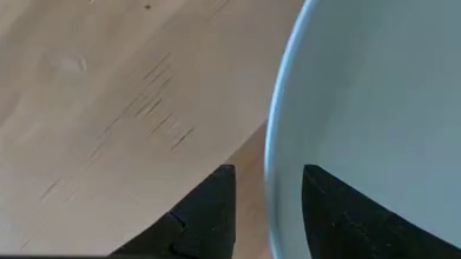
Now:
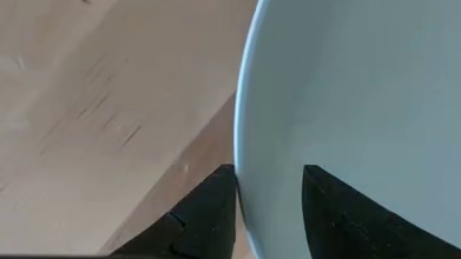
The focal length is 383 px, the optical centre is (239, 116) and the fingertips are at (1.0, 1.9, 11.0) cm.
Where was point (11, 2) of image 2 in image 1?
[79, 6]
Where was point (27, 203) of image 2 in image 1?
[76, 200]
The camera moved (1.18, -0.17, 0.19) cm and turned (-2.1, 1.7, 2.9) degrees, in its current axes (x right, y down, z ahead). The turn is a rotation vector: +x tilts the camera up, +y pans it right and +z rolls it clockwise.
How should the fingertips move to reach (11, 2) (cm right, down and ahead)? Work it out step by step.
In image 1: (79, 6)
Lens distortion: small
Without the rotation = (79, 6) rotated by (2.1, -1.7, -2.9) degrees = (58, -2)
Disparity in x = 58 − 11 = 47 px
Pixels from centre = 58 − 239 = -181 px
Depth = (focal length × move right − pixels from centre × move ahead) ÷ disparity = (383 × 1.18 − (-181) × 0.19) ÷ 47 = (451.94 − (-34.39)) ÷ 47 = 486.33 ÷ 47 = 10.3 cm
Right of the camera = (x − centre x) × depth ÷ focal length = (11 − 239) × 10.3 ÷ 383 = -6.1 cm
Down from the camera = (y − centre y) × depth ÷ focal length = (2 − 116) × 10.3 ÷ 383 = -3.1 cm
Offset = (right, down, depth) − fingertips = (-6.1, -3.1, 10.3) − (1.0, 1.9, 11.0) = (-7.1, -5.0, -0.7) cm
If I closed now, would that point be between the fingertips? no
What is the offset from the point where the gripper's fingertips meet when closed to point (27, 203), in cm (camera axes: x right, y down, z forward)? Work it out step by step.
In image 1: (76, 200)
Lens distortion: small
Without the rotation = (76, 200) rotated by (2.1, -1.7, -2.9) degrees = (68, 195)
Disparity in x = 68 − 27 = 41 px
Pixels from centre = 68 − 239 = -171 px
Depth = (focal length × move right − pixels from centre × move ahead) ÷ disparity = (383 × 1.18 − (-171) × 0.19) ÷ 41 = (451.94 − (-32.49)) ÷ 41 = 484.43 ÷ 41 = 11.8 cm
Right of the camera = (x − centre x) × depth ÷ focal length = (27 − 239) × 11.8 ÷ 383 = -6.5 cm
Down from the camera = (y − centre y) × depth ÷ focal length = (203 − 116) × 11.8 ÷ 383 = 2.7 cm
Offset = (right, down, depth) − fingertips = (-6.5, 2.7, 11.8) − (1.0, 1.9, 11.0) = (-7.5, 0.8, 0.8) cm
If I closed now, would that point be between the fingertips? no
